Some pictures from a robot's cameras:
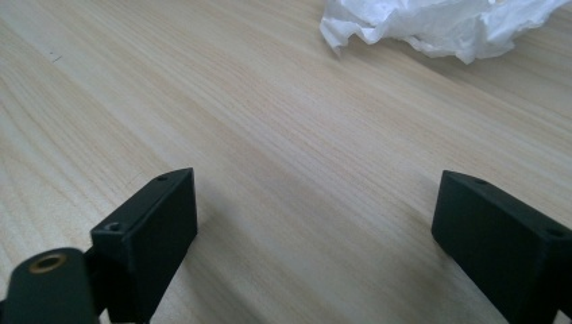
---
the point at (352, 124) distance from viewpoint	4.8 inches
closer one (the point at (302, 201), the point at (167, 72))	the point at (302, 201)
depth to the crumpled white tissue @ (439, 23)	4.8 inches
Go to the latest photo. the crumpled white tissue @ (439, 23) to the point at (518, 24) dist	1.1 inches
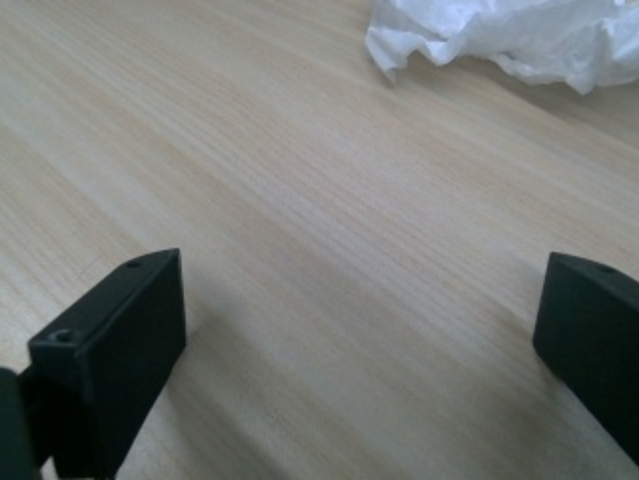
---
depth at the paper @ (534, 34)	4.9 inches
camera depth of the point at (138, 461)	3.5 inches
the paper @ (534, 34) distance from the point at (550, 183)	1.7 inches
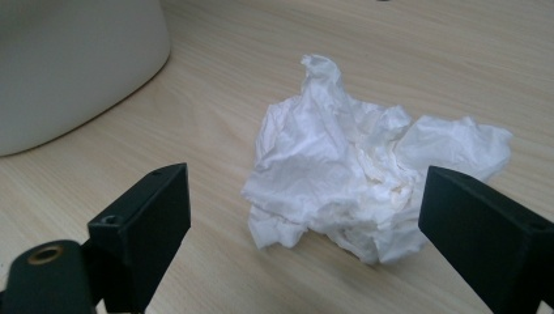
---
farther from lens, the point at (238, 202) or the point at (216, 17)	the point at (216, 17)
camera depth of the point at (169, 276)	5.8 inches
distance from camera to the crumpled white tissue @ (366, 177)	6.1 inches
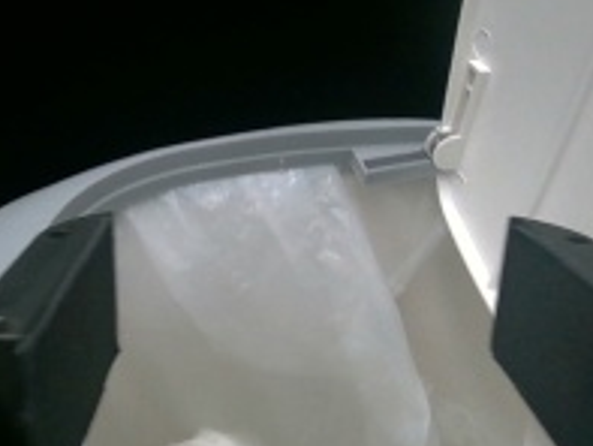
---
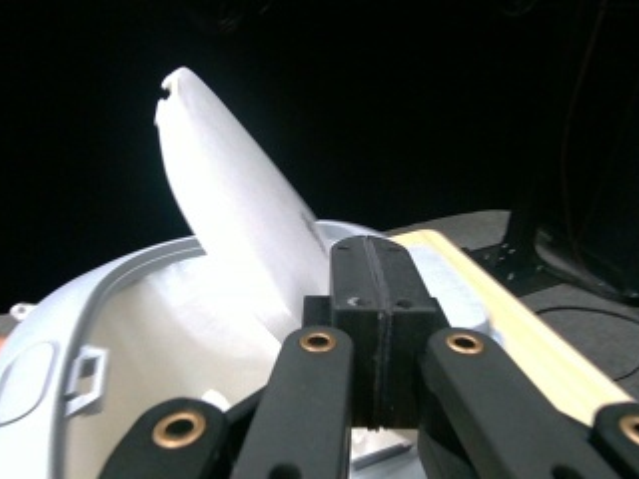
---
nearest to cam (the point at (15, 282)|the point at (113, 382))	the point at (113, 382)
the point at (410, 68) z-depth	49.8 inches
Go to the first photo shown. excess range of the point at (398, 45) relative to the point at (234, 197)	1.5 inches
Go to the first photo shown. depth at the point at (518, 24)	4.1 inches
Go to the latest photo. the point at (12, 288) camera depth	49.0 inches
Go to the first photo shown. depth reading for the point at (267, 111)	5.0 inches
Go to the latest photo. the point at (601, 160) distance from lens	55.7 inches
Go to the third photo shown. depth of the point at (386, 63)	9.7 inches
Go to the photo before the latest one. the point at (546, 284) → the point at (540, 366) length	0.5 inches
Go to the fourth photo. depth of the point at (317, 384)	8.8 inches
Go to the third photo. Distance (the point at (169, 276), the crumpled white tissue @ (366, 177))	4.6 inches
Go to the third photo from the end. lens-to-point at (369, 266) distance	5.9 inches
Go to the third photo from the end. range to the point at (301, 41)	10.5 inches
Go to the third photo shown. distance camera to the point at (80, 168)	7.3 inches
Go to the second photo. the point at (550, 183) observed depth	4.9 inches
